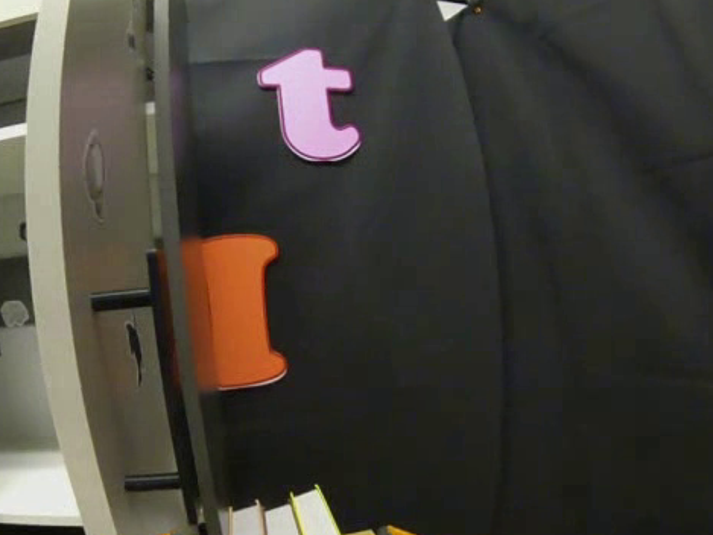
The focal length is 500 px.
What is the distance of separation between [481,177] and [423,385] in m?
0.469

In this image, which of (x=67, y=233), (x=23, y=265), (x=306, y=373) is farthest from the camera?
(x=306, y=373)

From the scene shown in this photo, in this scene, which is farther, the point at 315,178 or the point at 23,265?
the point at 315,178

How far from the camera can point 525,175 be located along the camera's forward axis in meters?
0.922

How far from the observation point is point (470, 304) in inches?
35.75

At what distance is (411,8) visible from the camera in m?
0.957

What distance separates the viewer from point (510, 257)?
3.079 feet

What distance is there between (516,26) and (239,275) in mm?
868

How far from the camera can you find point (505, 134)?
94.4cm

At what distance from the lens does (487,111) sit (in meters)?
0.971

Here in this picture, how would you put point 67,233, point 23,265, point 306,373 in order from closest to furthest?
point 67,233
point 23,265
point 306,373

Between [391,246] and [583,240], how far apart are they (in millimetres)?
359

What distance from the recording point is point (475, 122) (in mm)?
954

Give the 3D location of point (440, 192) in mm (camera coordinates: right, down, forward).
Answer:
(162, -163, 909)

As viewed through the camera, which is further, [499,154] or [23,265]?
[499,154]

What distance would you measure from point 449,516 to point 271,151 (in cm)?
89.0

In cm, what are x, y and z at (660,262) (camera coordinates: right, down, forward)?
(50.0, -2.4, 68.1)

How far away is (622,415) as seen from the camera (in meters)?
0.709

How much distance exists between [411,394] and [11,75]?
2.927 ft

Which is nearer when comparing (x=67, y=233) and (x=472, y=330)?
(x=67, y=233)

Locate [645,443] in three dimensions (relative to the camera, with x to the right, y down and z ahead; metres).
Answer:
(0.498, 0.306, 0.656)

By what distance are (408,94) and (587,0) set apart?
465 millimetres

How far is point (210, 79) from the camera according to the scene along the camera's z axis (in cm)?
84.3
